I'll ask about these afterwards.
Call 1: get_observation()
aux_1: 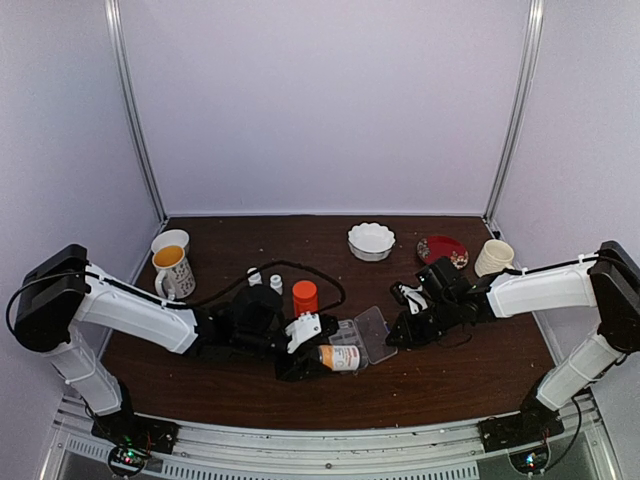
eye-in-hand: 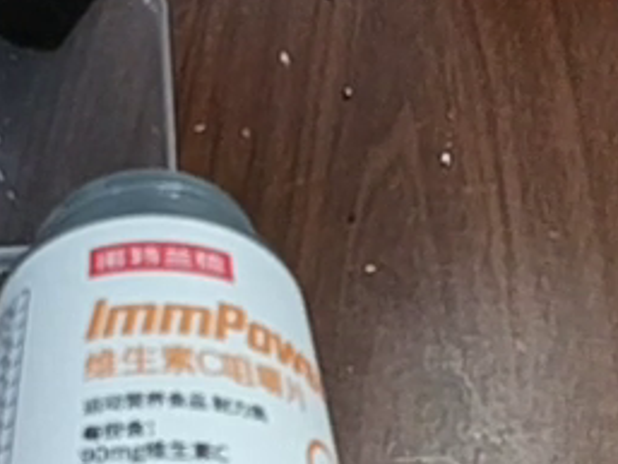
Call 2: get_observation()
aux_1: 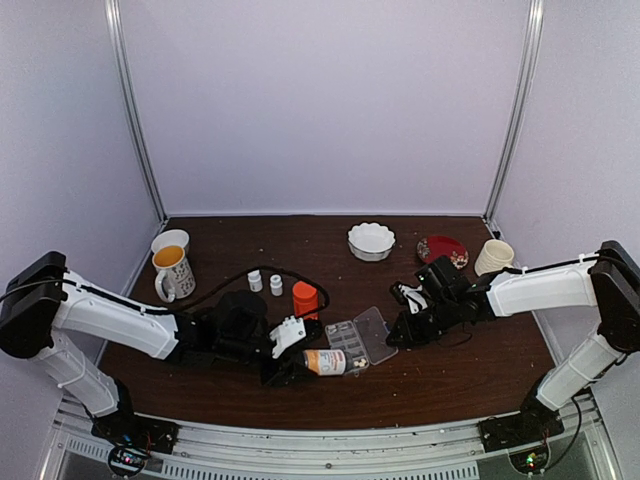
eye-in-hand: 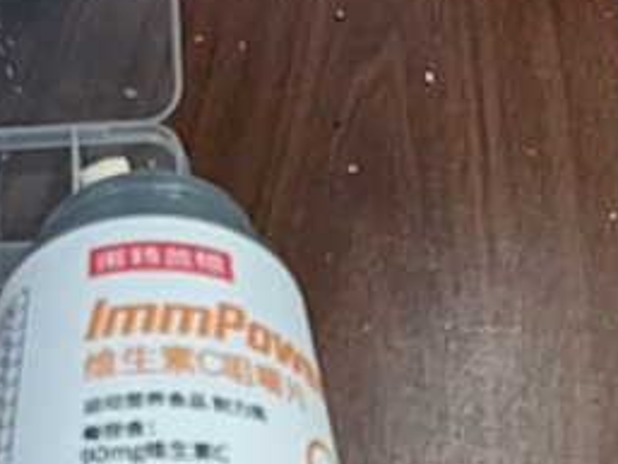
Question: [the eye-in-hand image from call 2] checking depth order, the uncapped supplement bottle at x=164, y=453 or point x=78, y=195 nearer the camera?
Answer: the uncapped supplement bottle at x=164, y=453

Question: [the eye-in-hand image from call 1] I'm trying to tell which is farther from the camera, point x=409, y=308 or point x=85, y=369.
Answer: point x=409, y=308

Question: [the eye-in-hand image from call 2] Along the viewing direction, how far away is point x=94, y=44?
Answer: 202 mm

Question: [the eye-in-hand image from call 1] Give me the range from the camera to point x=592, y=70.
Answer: 251 mm

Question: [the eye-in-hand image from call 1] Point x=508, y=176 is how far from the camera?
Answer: 223 mm

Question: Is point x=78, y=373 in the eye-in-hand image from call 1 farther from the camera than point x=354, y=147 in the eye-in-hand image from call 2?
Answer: no

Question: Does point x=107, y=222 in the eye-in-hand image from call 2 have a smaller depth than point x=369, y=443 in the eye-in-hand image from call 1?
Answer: yes

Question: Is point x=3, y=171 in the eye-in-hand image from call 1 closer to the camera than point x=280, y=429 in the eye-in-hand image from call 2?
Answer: no

